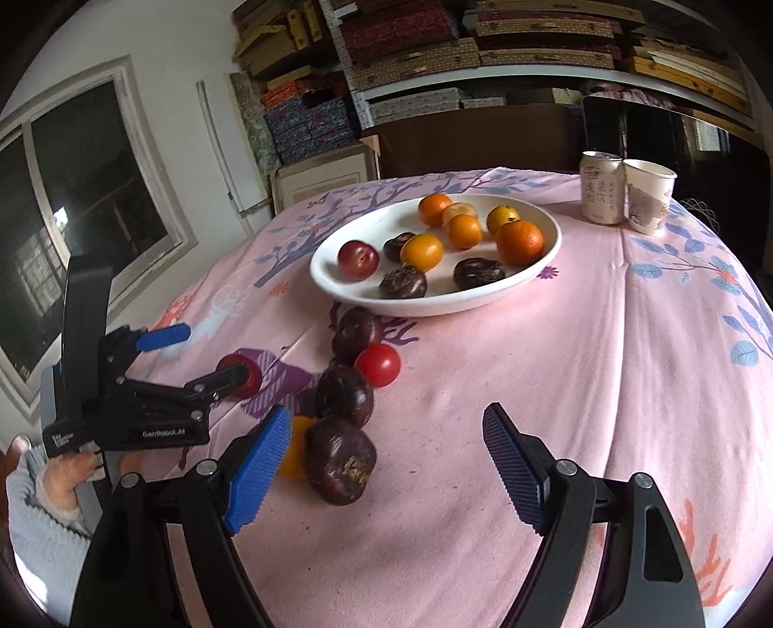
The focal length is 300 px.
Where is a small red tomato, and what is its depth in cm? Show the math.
Pixel: (378, 364)
Edges: (365, 349), (395, 379)
Apparent size = √((395 - 365)² + (379 - 349)²) = 42 px
Actual size ≈ 2.8 cm
Depth = focal length · actual size / apparent size = 300 · 2.8 / 42 = 20.0 cm
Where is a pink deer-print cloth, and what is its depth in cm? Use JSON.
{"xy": [603, 363], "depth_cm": 16.0}
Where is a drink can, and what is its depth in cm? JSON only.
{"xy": [602, 189], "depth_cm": 26.5}
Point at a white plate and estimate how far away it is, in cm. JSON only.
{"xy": [531, 275], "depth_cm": 19.9}
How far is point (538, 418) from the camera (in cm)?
15.0
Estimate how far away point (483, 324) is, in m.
0.220
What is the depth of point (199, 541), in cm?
4.3
